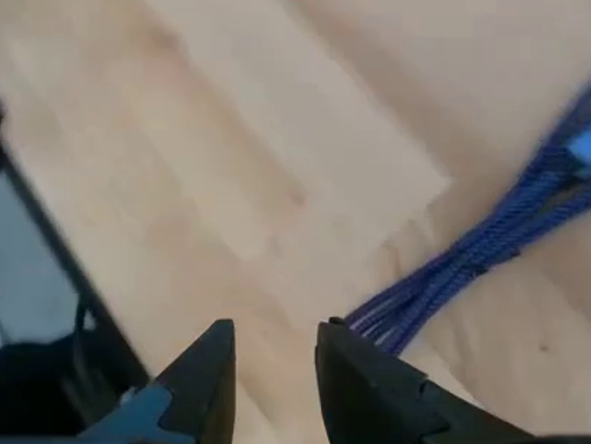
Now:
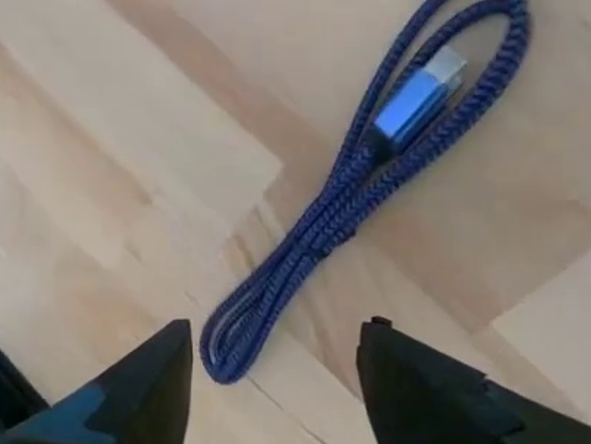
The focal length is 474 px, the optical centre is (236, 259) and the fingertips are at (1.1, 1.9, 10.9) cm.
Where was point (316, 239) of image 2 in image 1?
[478, 254]
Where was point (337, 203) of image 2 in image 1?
[510, 222]
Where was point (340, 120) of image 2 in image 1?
[522, 144]
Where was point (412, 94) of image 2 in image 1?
out of view
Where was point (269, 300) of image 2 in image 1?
[417, 308]
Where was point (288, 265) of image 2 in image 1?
[445, 275]
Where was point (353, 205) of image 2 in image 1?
[527, 225]
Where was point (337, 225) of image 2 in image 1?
[504, 243]
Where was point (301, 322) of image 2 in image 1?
[443, 334]
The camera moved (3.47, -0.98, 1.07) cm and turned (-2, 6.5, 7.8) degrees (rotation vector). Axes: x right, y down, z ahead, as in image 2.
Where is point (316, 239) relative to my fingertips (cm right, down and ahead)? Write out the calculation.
In image 1: (478, 254)
Lens distortion: small
Without the rotation = (478, 254) rotated by (2, -6.5, -7.8) degrees = (410, 210)
Parallax in x = 410 − 316 = 94 px
Pixels from centre = 410 − 236 = 174 px
Depth = (focal length × move right − pixels from centre × move ahead) / parallax = (474 × 3.47 − 174 × 1.07) / 94 = (1644.78 − 186.18) / 94 = 1458.6 / 94 = 15.5 cm
Right of the camera = (x − centre x) × depth / focal length = (316 − 236) × 15.5 / 474 = 2.6 cm
Down from the camera = (y − centre y) × depth / focal length = (239 − 259) × 15.5 / 474 = -0.7 cm
From the fingertips = (right, down, depth) − fingertips = (2.6, -0.7, 15.5) − (1.1, 1.9, 10.9) = (1.5, -2.6, 4.6) cm
Between the fingers? no
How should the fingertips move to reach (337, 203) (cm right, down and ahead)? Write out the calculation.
In image 1: (510, 222)
Lens distortion: small
Without the rotation = (510, 222) rotated by (2, -6.5, -7.8) degrees = (435, 176)
Parallax in x = 435 − 337 = 98 px
Pixels from centre = 435 − 236 = 199 px
Depth = (focal length × move right − pixels from centre × move ahead) / parallax = (474 × 3.47 − 199 × 1.07) / 98 = (1644.78 − 212.93) / 98 = 1431.85 / 98 = 14.6 cm
Right of the camera = (x − centre x) × depth / focal length = (337 − 236) × 14.6 / 474 = 3.1 cm
Down from the camera = (y − centre y) × depth / focal length = (203 − 259) × 14.6 / 474 = -1.7 cm
From the fingertips = (right, down, depth) − fingertips = (3.1, -1.7, 14.6) − (1.1, 1.9, 10.9) = (2.0, -3.6, 3.7) cm
Between the fingers? no
